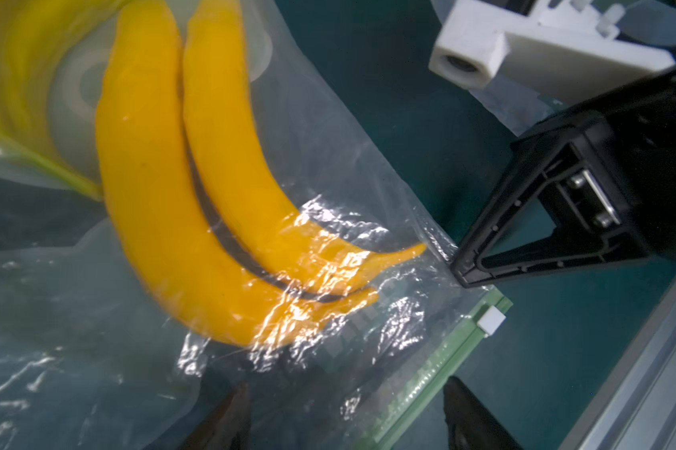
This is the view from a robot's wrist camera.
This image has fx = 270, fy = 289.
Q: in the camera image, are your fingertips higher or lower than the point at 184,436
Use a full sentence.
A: The fingertips are higher in the camera image.
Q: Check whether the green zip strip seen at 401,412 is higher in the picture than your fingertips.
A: No.
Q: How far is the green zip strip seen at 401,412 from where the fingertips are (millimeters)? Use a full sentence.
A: The gap from the gripper tips to the green zip strip seen at 401,412 is around 63 mm.
